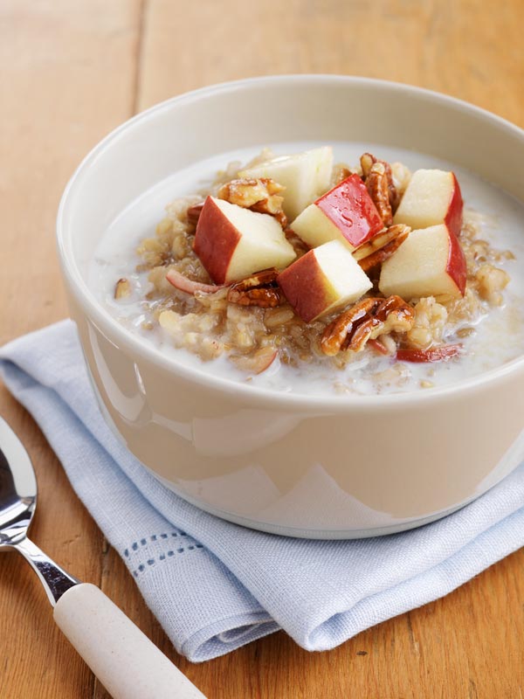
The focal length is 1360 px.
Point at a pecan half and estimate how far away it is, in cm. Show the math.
Position in the image: (366, 324)
Edge pixels: (320, 343), (410, 306)
Apparent size = √((410 - 320)² + (343 - 306)²) = 97 px
Actual size ≈ 2.6 cm
Distance from the camera = focal length · actual size / apparent size = 1360 · 2.6 / 97 = 36.5 cm
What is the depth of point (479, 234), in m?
0.42
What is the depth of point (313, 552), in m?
0.37
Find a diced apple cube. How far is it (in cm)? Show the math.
Position in the image: (238, 241)
Edge pixels: (196, 230), (294, 257)
Apparent size = √((294 - 196)² + (257 - 230)²) = 102 px
Actual size ≈ 2.8 cm
Distance from the camera = focal length · actual size / apparent size = 1360 · 2.8 / 102 = 37.3 cm
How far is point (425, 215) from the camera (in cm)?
39.7
